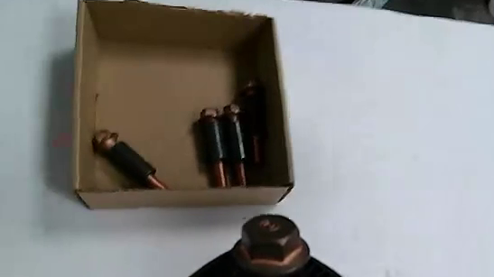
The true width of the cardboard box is 15.1 centimeters.
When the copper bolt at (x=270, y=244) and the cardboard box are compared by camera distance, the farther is the cardboard box.
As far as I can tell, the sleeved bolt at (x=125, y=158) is 31.1 centimeters from the camera.
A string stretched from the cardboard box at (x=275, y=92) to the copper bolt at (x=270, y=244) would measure 23.8 centimeters.
